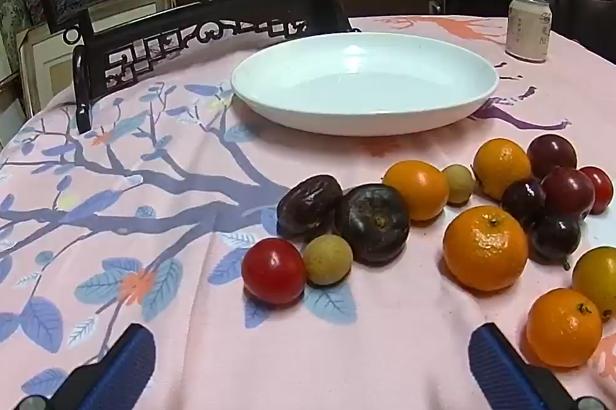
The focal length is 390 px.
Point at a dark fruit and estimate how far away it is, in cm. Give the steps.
Pixel: (371, 215)
Opposite edges: (352, 189), (397, 254)
Apparent size = sqrt((397 - 352)**2 + (254 - 189)**2) = 79 px
Actual size ~ 4.2 cm
Distance = focal length * actual size / apparent size = 390 * 4.2 / 79 = 20.7 cm
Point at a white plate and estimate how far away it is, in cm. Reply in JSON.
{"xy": [353, 84], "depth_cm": 38.2}
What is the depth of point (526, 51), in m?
0.446
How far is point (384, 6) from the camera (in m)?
1.110
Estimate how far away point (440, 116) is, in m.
0.263
